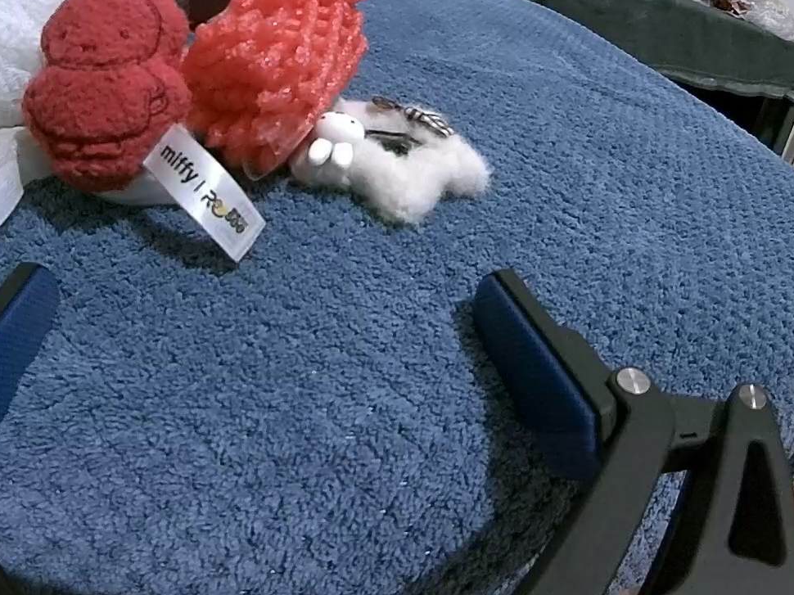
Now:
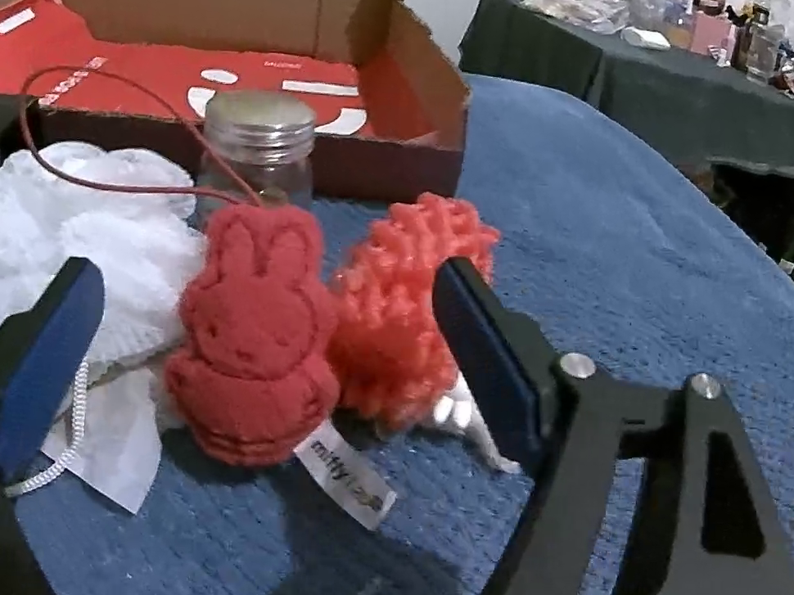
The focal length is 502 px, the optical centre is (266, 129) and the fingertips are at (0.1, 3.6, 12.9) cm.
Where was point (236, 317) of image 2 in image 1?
[83, 18]
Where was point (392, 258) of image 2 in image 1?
out of view
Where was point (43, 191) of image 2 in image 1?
out of view
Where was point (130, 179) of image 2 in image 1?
out of view
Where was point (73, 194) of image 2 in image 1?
out of view
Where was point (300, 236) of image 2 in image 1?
out of view
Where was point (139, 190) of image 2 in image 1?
out of view
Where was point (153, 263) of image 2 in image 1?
[25, 9]
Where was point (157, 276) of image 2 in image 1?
[27, 18]
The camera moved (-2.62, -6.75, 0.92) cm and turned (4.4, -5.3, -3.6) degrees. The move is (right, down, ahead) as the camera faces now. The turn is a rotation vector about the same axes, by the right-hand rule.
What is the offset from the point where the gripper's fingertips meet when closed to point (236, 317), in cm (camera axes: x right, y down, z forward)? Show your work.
Same point in image 1: (83, 18)
Lens distortion: small
Without the rotation = (83, 18) rotated by (-4.4, 5.3, 3.6) degrees = (142, 51)
Parallax in y = 51 − 317 = -266 px
Pixels from centre = 51 − 129 = -78 px
Depth = (focal length × move down − pixels from centre × move ahead) / parallax = (502 × (-6.75) − (-78) × 0.92) / (-266) = (-3388.5 − (-71.76)) / (-266) = -3316.74 / (-266) = 12.5 cm
Right of the camera ≈ -0.8 cm
Down from the camera ≈ 4.9 cm
Offset = (right, down, depth) − fingertips = (-0.8, 4.9, 12.5) − (0.1, 3.6, 12.9) = (-0.9, 1.3, -0.4) cm
If I closed now, would that point be between the fingertips? maybe
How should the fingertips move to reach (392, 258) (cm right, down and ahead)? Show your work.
Same point in image 1: out of view, so can't triangulate
Estimated depth ≈ 14.6 cm
Right of the camera ≈ 3.8 cm
Down from the camera ≈ 3.9 cm
Offset = (right, down, depth) − fingertips = (3.8, 3.9, 14.6) − (0.1, 3.6, 12.9) = (3.7, 0.3, 1.7) cm
If I closed now, would that point be between the fingertips? no
